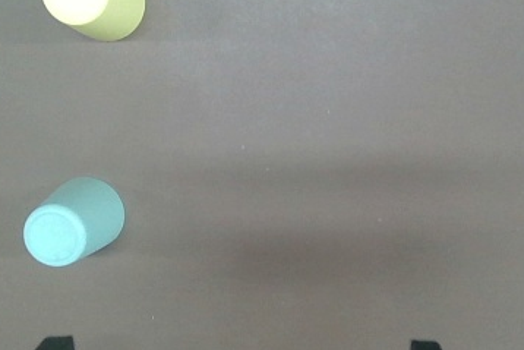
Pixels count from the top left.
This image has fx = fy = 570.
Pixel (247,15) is 0.000 m above the tabletop.
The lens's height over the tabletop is 0.557 m.
